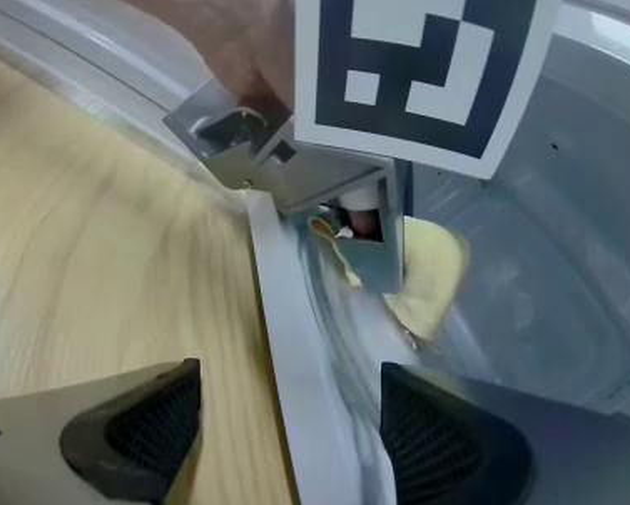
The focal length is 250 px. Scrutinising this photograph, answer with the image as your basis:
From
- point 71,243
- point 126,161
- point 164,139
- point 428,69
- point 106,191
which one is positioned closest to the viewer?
point 428,69

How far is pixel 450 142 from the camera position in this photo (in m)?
0.08

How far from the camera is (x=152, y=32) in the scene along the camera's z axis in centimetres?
12.9

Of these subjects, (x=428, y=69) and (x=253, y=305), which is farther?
(x=253, y=305)

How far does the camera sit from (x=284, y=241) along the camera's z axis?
0.16m

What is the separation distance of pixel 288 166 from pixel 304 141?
0.59 inches

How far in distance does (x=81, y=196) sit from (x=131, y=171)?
5.1 cm

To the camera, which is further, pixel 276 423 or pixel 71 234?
pixel 276 423

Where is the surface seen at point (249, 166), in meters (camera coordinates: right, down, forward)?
(-0.035, -0.047, 0.130)

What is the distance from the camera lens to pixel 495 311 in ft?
0.94

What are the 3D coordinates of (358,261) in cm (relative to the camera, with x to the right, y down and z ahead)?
(2.5, 0.5, 14.7)

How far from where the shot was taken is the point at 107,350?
0.08 meters

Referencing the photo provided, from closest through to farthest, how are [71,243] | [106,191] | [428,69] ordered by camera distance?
[428,69], [71,243], [106,191]

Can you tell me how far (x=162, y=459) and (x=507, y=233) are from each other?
390 mm

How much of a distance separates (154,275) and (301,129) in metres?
0.11

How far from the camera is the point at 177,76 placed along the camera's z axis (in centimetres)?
15.7

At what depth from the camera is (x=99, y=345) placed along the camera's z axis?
0.08 m

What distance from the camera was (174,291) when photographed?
124 millimetres

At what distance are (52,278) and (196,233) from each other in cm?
9.9

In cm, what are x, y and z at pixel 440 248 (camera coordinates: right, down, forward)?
(8.4, -0.2, 16.3)

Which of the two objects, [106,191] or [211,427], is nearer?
[211,427]

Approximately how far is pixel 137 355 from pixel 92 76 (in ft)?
0.72

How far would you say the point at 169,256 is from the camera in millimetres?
135
